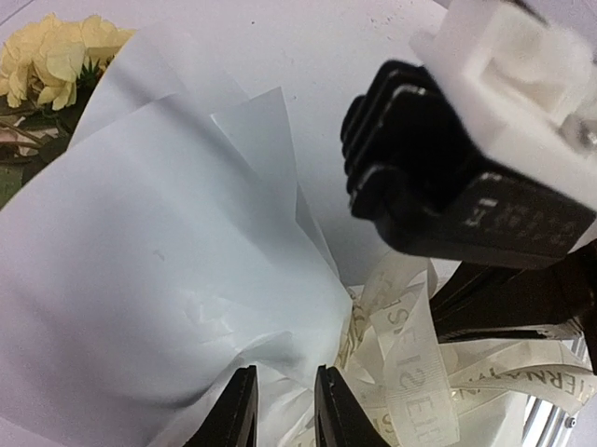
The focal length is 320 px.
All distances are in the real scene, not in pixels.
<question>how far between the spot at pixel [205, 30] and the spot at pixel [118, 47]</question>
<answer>Approximately 0.152 meters</answer>
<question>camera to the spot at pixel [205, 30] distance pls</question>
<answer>Approximately 0.266 meters</answer>
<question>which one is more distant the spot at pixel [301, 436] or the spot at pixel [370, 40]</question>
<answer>The spot at pixel [370, 40]</answer>
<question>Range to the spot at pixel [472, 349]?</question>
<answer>Approximately 0.134 meters</answer>
